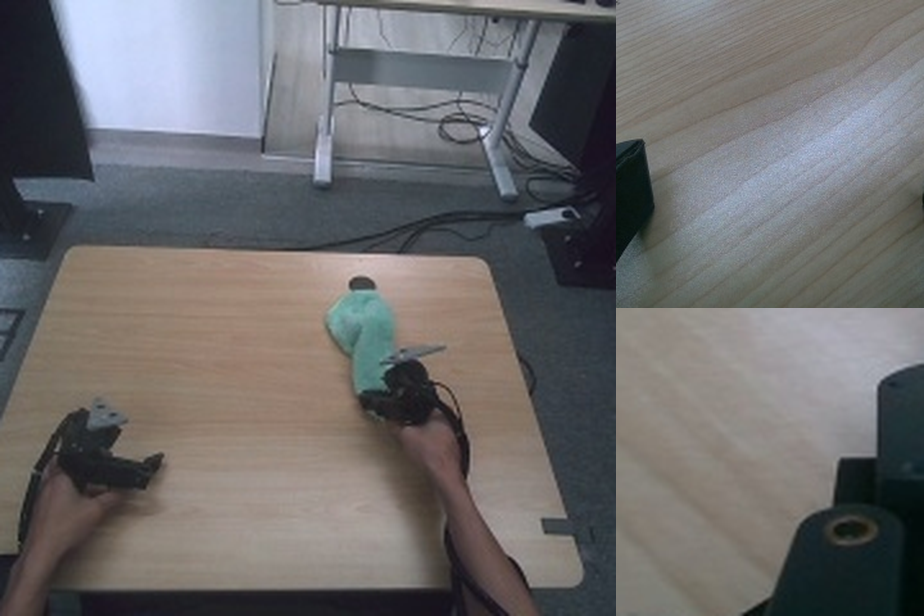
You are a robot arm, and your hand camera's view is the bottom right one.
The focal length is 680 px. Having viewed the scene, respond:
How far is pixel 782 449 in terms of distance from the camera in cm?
12.2

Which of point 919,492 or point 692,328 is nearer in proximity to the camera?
point 919,492

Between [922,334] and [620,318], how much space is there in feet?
0.21

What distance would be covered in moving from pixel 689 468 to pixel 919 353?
0.05 meters

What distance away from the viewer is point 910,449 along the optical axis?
8.0 cm

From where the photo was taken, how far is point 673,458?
0.13 meters

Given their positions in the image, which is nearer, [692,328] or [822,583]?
[822,583]

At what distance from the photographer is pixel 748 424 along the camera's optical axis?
0.414ft

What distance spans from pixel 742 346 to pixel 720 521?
3.4 centimetres

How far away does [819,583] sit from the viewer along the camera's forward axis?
0.07 metres

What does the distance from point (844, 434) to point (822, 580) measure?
0.185ft

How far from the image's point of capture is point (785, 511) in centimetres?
11.9

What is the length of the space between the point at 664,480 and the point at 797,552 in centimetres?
6.1

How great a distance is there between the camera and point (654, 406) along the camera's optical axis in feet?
0.44

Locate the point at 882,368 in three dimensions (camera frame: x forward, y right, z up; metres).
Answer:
(0.121, 0.020, 0.017)

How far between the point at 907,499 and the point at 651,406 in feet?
0.23

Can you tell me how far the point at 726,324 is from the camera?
13.4 centimetres

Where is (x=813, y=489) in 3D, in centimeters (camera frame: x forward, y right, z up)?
(11.8, 0.8, -0.5)

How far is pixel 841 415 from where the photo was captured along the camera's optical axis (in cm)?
12.1

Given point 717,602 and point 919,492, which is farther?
point 717,602

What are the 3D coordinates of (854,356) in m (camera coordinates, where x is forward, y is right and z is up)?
(0.124, 0.016, 0.020)
